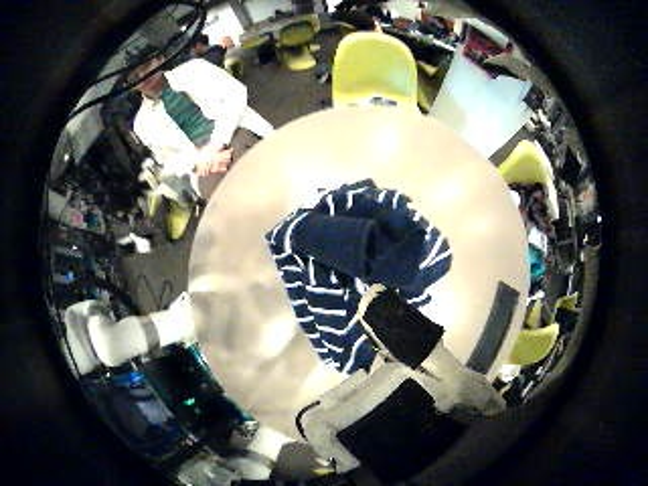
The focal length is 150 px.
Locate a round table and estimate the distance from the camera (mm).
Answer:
[244, 304], 258 mm

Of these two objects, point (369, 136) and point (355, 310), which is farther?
point (369, 136)

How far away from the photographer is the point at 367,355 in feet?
0.602

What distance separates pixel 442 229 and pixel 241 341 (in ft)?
1.434

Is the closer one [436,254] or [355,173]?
[436,254]

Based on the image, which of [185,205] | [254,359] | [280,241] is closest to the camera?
[280,241]

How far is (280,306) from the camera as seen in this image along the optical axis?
24.9 cm

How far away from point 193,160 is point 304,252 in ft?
2.227

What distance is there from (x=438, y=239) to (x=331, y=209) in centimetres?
17.9

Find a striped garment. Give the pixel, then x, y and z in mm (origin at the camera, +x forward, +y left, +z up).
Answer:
(349, 264), at (116, -24, -19)

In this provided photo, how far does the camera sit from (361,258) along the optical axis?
10.5cm

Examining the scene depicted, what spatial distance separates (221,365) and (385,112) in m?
0.709

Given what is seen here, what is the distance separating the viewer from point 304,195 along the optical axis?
27.3cm

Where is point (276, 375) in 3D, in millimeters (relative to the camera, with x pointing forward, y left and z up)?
(229, 83, -268)

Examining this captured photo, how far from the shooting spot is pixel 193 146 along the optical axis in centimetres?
48.8

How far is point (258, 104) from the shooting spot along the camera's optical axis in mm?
1328

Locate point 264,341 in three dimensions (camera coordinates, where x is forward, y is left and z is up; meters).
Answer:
(0.243, 0.102, -0.191)

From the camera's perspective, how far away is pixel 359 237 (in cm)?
10.9

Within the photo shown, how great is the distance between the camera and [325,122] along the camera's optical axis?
294 millimetres
